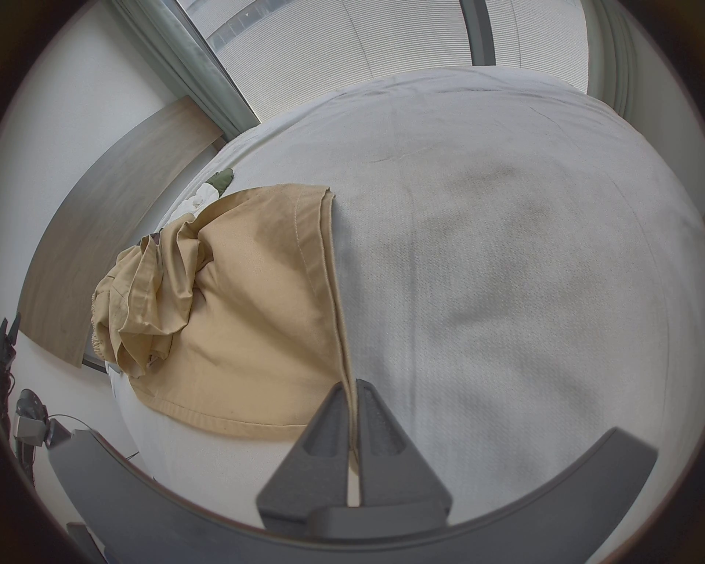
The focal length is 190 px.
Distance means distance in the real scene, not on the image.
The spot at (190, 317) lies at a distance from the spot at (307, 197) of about 18 cm.
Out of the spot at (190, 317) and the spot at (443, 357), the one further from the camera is the spot at (190, 317).
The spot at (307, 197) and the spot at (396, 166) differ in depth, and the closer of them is the spot at (307, 197).
